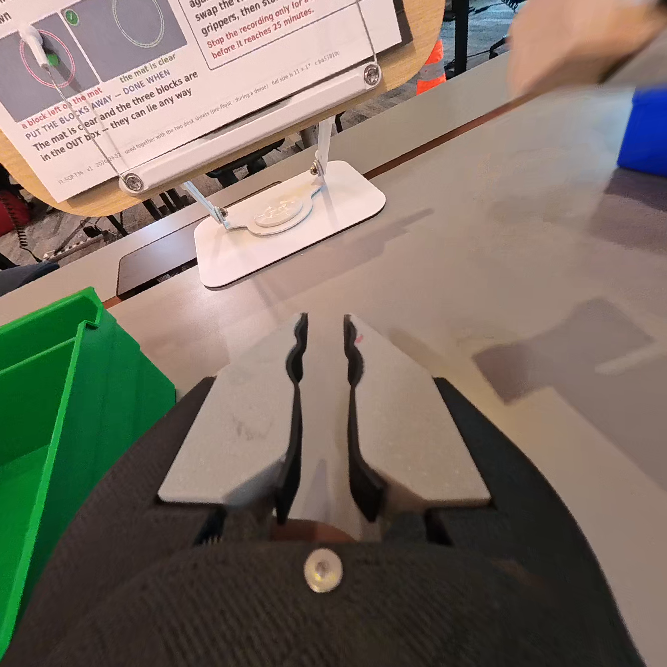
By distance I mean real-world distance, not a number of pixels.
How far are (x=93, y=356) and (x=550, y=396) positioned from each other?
10.32 inches

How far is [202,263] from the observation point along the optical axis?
1.249 feet

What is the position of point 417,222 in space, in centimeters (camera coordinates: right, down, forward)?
(8.4, -11.0, 32.8)

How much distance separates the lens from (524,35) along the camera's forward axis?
5.41 inches

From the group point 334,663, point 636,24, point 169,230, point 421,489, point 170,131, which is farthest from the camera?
point 169,230

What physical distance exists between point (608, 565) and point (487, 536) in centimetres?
13.9

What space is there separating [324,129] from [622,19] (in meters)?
0.254

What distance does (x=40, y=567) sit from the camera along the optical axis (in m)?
0.102

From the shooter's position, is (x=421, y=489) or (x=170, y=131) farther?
(x=170, y=131)

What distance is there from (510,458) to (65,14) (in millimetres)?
329

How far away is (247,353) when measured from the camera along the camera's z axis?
0.340 feet

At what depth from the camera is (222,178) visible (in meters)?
1.992

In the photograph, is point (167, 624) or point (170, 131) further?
point (170, 131)

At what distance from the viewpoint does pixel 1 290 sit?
1097mm

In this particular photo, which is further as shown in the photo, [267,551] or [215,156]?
[215,156]

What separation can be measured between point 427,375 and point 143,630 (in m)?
0.081

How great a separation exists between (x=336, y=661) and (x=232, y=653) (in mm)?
14

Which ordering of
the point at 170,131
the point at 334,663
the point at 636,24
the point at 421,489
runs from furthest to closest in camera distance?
the point at 170,131 → the point at 636,24 → the point at 421,489 → the point at 334,663

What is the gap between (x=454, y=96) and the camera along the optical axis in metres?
0.494

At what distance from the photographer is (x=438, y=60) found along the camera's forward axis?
59.96 inches

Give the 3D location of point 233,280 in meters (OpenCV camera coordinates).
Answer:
(-0.107, -0.056, 0.345)

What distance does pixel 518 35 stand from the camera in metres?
0.140

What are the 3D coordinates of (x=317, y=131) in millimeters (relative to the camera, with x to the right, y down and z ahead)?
(-109, -1319, 2155)
